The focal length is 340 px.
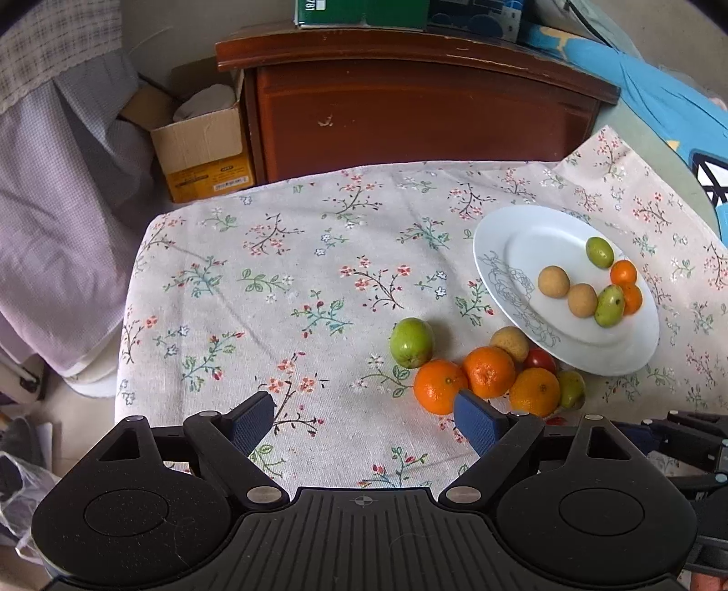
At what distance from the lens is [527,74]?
27.2cm

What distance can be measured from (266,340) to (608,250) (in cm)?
32.6

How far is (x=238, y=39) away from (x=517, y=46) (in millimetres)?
357

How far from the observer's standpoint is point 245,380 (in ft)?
0.686

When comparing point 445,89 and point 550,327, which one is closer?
point 550,327

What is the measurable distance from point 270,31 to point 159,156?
0.815 feet

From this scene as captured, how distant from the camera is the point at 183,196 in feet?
1.439

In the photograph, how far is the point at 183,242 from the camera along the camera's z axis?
28.3cm

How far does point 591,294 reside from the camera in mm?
234

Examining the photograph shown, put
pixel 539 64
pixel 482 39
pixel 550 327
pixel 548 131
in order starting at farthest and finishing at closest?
1. pixel 548 131
2. pixel 482 39
3. pixel 539 64
4. pixel 550 327

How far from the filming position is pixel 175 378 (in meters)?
0.203

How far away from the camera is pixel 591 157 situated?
1.158ft

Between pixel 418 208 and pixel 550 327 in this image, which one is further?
pixel 418 208

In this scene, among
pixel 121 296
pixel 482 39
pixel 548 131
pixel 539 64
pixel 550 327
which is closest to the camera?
pixel 550 327

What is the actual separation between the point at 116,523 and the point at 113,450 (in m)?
0.035

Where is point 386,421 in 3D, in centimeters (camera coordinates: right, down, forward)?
(1.3, 6.5, 19.9)

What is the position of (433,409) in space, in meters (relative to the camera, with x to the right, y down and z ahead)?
(0.041, 0.056, 0.192)

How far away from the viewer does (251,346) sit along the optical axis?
22.5 cm

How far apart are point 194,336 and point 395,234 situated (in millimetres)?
190

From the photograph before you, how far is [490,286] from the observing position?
24.8 centimetres

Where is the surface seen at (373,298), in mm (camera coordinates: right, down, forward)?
(7, -12, 257)

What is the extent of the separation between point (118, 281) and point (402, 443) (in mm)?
446
